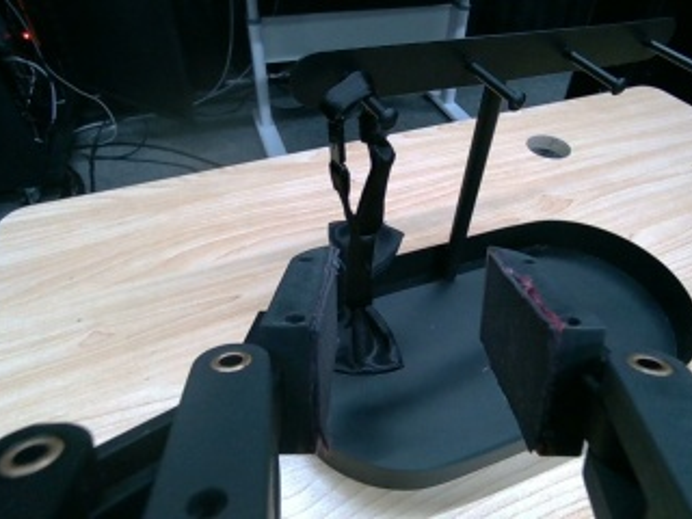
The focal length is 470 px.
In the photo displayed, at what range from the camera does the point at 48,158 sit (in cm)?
140.3

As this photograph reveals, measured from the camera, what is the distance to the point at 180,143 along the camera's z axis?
1.667m

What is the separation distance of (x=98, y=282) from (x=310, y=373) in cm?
35.2

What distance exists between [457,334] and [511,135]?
0.303m

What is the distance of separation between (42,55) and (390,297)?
174.2 centimetres

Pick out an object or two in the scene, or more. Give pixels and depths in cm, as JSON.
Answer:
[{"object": "black strap", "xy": [360, 232], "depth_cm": 25.9}]

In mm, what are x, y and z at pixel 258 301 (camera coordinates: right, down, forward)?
(-66, 32, 360)

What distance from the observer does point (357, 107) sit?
0.638 ft

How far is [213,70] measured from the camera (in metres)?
1.853

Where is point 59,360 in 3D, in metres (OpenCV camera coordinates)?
(-0.193, 0.068, 0.323)

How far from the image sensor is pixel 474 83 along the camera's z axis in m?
0.238

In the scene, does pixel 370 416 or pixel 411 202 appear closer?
pixel 370 416

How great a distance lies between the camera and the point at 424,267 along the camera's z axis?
0.366m

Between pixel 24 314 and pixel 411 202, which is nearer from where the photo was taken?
pixel 24 314

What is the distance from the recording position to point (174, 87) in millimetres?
1483

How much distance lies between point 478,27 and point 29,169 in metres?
1.825

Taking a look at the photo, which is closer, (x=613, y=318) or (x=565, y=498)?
(x=565, y=498)

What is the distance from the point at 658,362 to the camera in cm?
6.5
